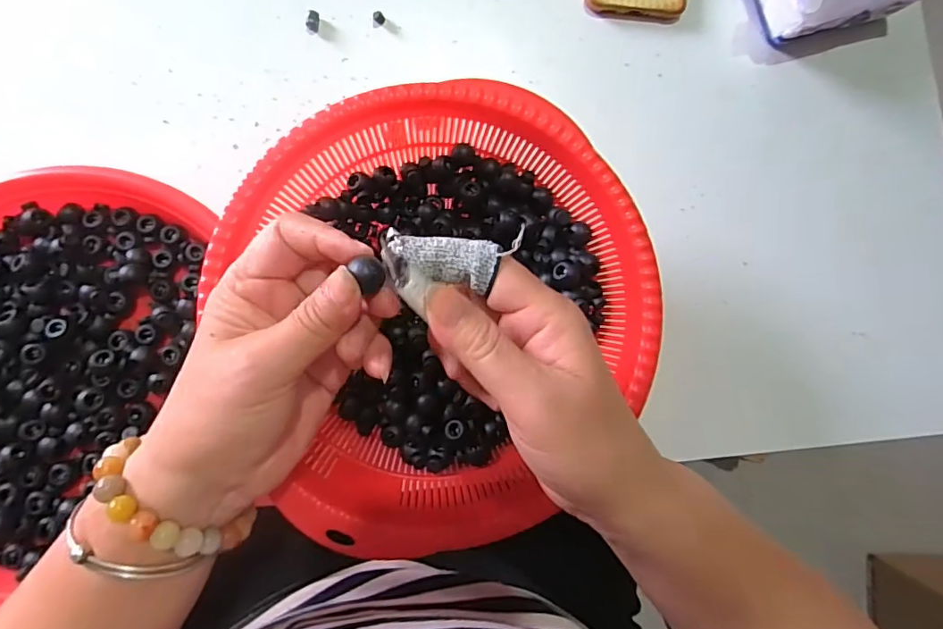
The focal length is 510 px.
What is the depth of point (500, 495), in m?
0.265
